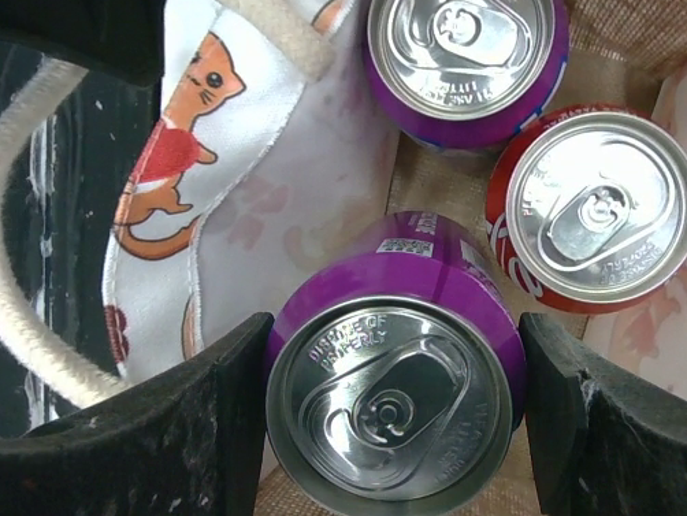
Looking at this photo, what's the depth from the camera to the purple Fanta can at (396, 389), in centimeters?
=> 11.0cm
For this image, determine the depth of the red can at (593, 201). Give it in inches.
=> 5.9in
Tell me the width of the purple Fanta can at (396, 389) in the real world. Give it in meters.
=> 0.059m
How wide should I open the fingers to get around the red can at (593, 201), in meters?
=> 0.060m
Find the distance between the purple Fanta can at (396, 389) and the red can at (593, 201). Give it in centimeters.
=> 7.9cm
